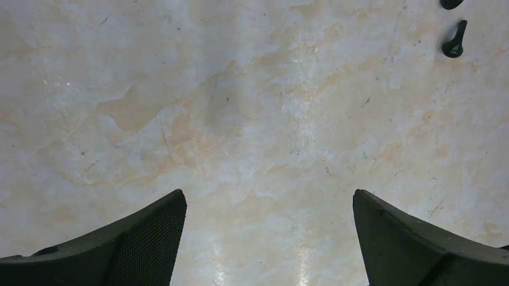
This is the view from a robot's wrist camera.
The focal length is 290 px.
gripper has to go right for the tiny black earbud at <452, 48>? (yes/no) yes
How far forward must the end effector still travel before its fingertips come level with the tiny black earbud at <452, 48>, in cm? ~14.7 cm
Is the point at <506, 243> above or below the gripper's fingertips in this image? below
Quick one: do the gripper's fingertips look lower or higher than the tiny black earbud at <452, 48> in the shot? lower
